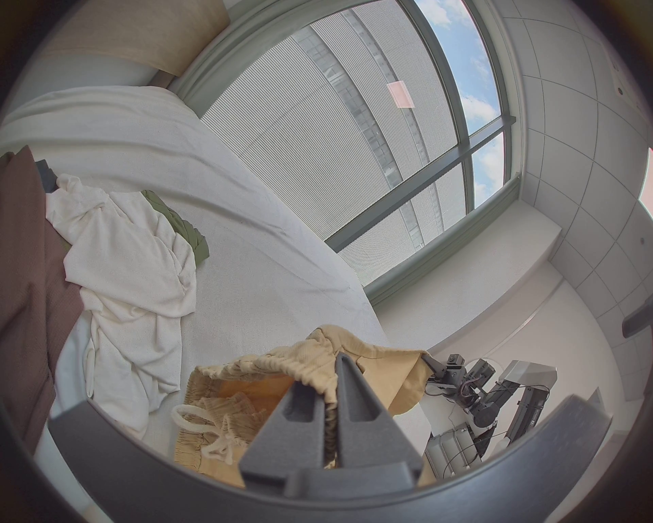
Prompt: distance camera the surface at [245, 280]
(A) 26.1 cm
(B) 52.0 cm
(C) 36.8 cm
Response: (C)

Prompt: Give an estimate of the distance between the surface at [245, 280] and the surface at [190, 336].
(A) 18.4 cm
(B) 10.1 cm
(C) 33.5 cm
(D) 5.5 cm
Response: (A)

Prompt: Can you tell me which is farther away, the surface at [222, 263] or the surface at [424, 154]?
(A) the surface at [424, 154]
(B) the surface at [222, 263]
Response: (A)

